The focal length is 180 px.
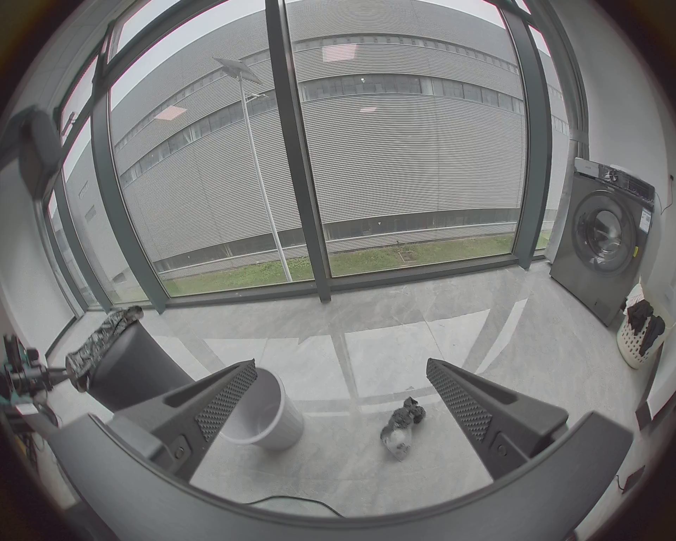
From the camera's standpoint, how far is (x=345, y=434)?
46.3cm

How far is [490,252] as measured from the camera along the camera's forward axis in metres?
1.088

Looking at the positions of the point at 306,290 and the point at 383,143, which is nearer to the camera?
the point at 383,143

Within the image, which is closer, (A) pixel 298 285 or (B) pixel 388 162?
(B) pixel 388 162

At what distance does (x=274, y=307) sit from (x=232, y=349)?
35.2 centimetres

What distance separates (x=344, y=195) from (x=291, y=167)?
308 mm

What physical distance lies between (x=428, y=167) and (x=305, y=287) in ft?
3.260

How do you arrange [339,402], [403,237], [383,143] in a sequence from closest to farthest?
[339,402]
[383,143]
[403,237]

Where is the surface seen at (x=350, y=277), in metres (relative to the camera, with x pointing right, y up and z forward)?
(0.083, -0.045, 1.140)

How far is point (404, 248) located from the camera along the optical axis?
3.494ft

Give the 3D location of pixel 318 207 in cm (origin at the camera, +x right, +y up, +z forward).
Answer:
(-9.7, 32.3, 90.3)

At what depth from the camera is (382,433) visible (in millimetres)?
428

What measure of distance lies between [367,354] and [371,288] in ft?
1.504

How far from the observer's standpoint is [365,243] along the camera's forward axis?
3.435 ft

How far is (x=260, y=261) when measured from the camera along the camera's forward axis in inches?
43.35

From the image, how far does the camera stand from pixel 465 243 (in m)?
1.052

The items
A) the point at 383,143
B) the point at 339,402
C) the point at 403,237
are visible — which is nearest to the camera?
the point at 339,402

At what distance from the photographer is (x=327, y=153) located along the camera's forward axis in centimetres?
78.3

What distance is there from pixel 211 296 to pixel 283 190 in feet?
3.101

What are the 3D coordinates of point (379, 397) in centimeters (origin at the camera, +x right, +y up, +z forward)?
(14.9, -45.1, 56.1)

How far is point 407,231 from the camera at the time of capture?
1011mm

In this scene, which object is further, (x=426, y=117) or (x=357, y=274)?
(x=357, y=274)

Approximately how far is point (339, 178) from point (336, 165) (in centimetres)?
7.0
